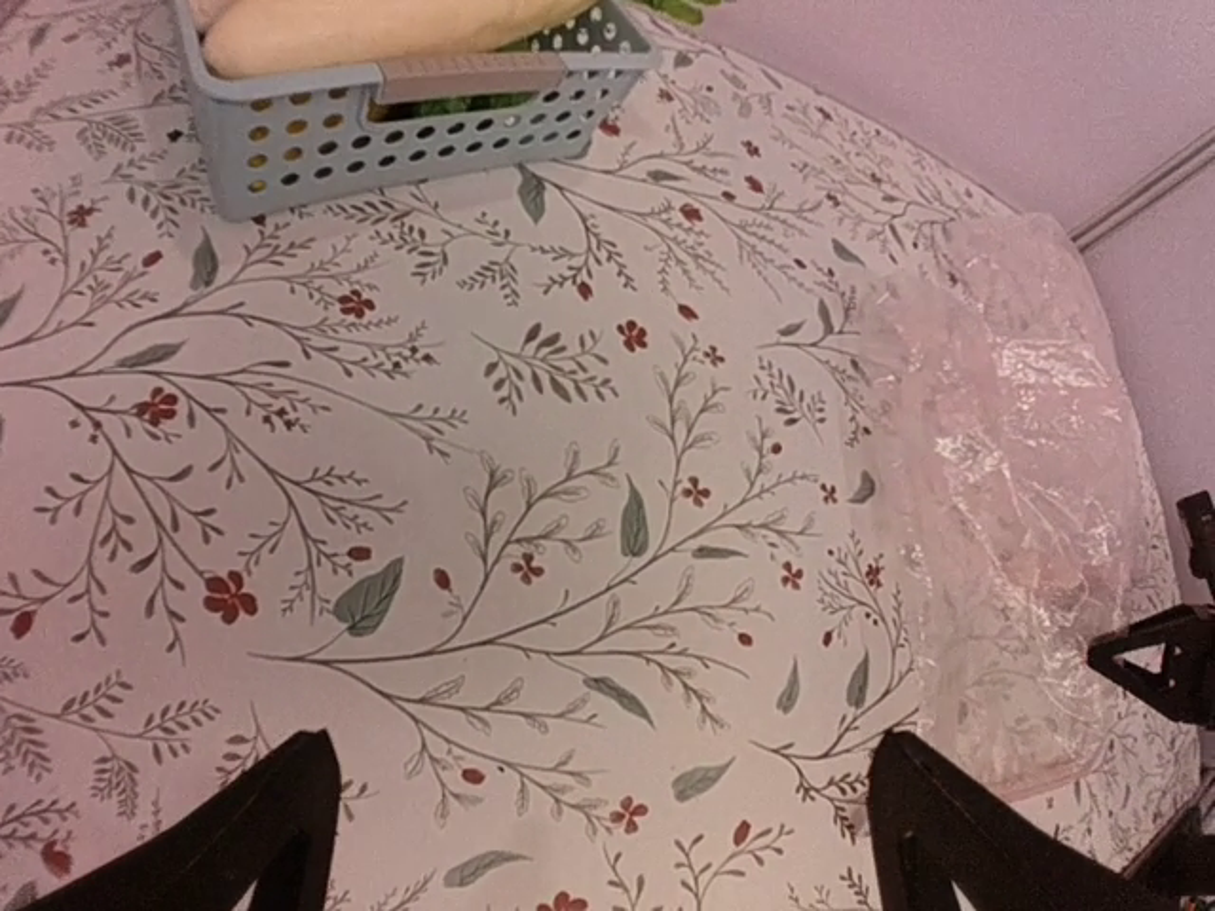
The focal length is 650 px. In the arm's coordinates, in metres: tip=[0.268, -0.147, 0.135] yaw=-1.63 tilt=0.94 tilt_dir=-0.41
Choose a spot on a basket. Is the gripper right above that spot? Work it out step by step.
Basket: pixel (317, 133)
Where the gripper would land: (441, 737)
Error right in the picture ≈ -0.082 m
Error up in the picture ≈ 0.205 m
Picture right, in the arm's axes = (cos(yaw), sin(yaw)) = (cos(-1.63), sin(-1.63)) = (-0.059, -0.998)
Picture up, in the arm's axes = (-sin(yaw), cos(yaw)) = (0.998, -0.059)
Move = error right × picture right + error up × picture up = -0.082 × (-0.059, -0.998) + 0.205 × (0.998, -0.059) = (0.209, 0.070) m
Target = tip + move = (0.268, -0.147) + (0.209, 0.070) = (0.477, -0.077) m
Length of the move = √(0.209² + 0.070²) = 0.220 m
Lined up (within 0.02 m)? 0.220 ≥ 0.02, so no
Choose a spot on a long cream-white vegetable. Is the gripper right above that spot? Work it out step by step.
Long cream-white vegetable: pixel (259, 37)
Where the gripper would land: (441, 737)
Error right in the picture ≈ -0.107 m
Error up in the picture ≈ 0.201 m
Picture right, in the arm's axes = (cos(yaw), sin(yaw)) = (cos(-1.63), sin(-1.63)) = (-0.059, -0.998)
Picture up, in the arm's axes = (-sin(yaw), cos(yaw)) = (0.998, -0.059)
Move = error right × picture right + error up × picture up = -0.107 × (-0.059, -0.998) + 0.201 × (0.998, -0.059) = (0.207, 0.095) m
Target = tip + move = (0.268, -0.147) + (0.207, 0.095) = (0.475, -0.052) m
Length of the move = √(0.207² + 0.095²) = 0.228 m
Lined up (within 0.02 m)? 0.228 ≥ 0.02, so no
